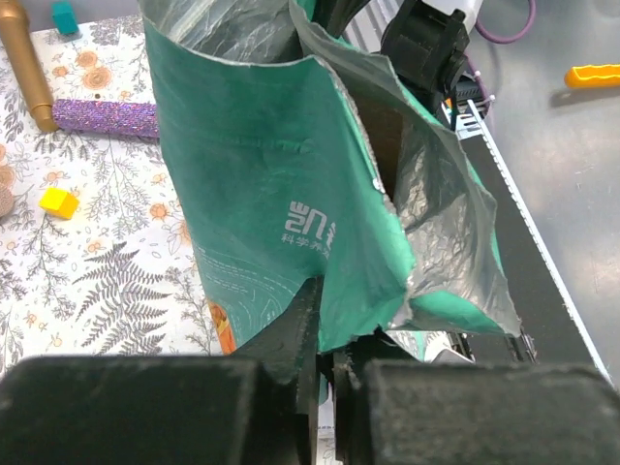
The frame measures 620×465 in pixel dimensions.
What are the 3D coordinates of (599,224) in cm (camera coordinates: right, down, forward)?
(34.1, -1.0, 46.9)

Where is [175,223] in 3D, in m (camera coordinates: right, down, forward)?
(-0.156, -0.011, 0.496)

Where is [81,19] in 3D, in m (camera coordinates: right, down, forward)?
(-0.345, -0.322, 0.648)

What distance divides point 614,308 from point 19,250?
26.28 inches

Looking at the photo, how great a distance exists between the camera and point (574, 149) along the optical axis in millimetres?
511

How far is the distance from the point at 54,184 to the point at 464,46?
0.501 m

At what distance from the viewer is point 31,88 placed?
55.1 cm

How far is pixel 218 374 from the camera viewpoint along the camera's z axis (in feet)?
0.110

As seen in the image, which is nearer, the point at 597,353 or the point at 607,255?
the point at 597,353

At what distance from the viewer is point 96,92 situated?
1.896 feet

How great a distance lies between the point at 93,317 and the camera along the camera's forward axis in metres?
0.456

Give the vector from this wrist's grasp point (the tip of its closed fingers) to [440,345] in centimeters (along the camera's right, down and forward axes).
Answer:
(13.1, 9.8, 27.8)

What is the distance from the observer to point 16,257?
0.488 meters

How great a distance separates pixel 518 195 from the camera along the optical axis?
487mm

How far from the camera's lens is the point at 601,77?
521 mm

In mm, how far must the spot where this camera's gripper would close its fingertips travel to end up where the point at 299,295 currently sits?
25

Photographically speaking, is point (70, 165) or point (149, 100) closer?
point (70, 165)

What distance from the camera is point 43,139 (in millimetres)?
551

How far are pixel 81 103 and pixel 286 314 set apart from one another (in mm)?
533

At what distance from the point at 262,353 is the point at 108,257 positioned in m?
0.456

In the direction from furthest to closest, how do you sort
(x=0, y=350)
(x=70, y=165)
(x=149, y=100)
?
(x=149, y=100), (x=70, y=165), (x=0, y=350)

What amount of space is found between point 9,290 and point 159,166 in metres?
0.213

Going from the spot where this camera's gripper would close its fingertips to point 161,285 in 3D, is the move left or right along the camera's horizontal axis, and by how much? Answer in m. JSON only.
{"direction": "left", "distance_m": 0.169}

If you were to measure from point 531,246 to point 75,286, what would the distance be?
51.4 cm

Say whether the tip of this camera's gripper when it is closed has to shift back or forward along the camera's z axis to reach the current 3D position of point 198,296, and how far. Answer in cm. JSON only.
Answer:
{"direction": "forward", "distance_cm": 31.0}

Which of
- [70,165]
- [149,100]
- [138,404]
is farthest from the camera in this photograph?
[149,100]
